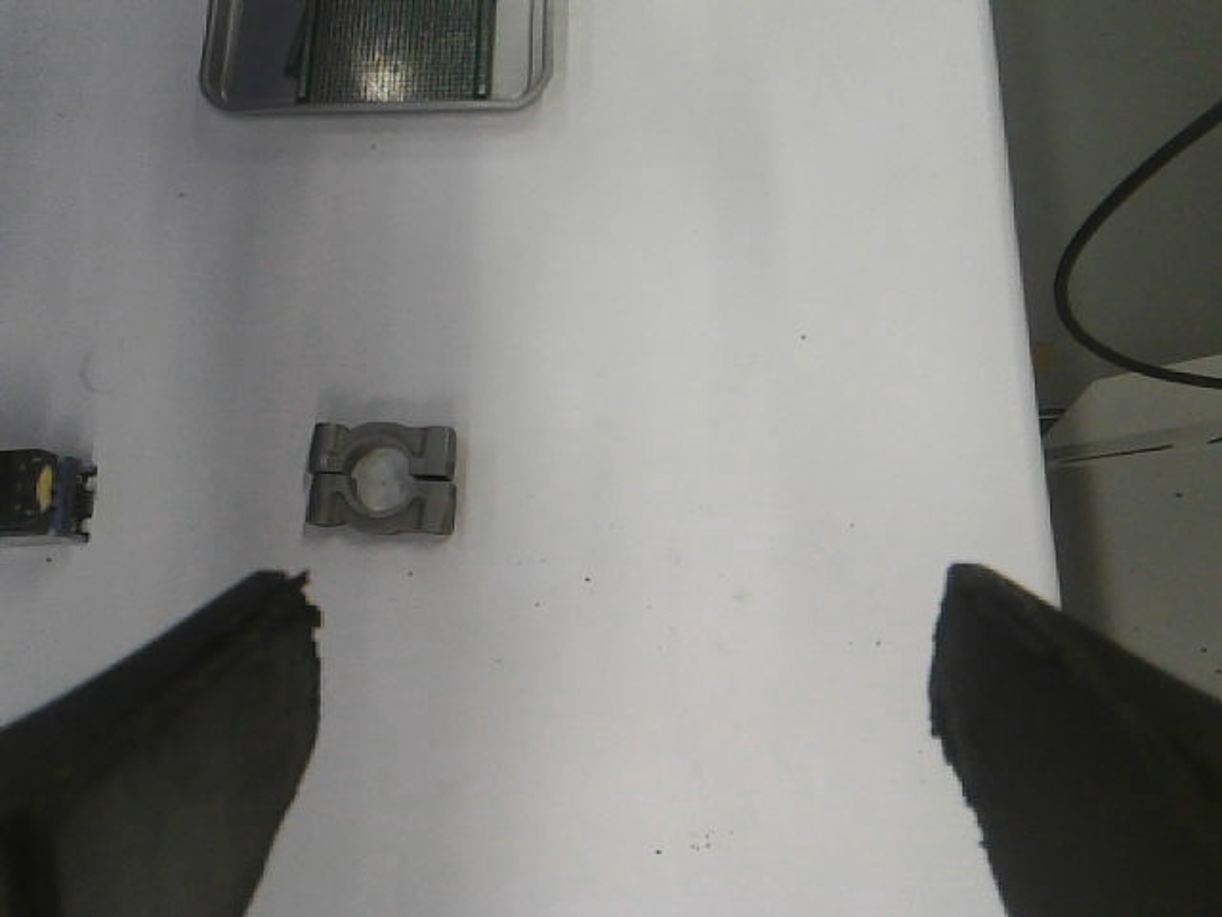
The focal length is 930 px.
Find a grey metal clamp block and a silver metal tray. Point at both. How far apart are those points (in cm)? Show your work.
Grey metal clamp block: at (426, 501), depth ≈ 33.5 cm
Silver metal tray: at (277, 56), depth ≈ 39.5 cm
Gap in the image plane ≈ 19.5 cm
Depth gap = 39.5 − 33.5 = 6.0 cm
Total distance = √(gap in the image plane² + depth gap²) = √(19.5² + 6.0²) = 20.4 cm
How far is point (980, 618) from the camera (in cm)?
9.9
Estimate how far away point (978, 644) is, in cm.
10.0
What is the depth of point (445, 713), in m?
0.329
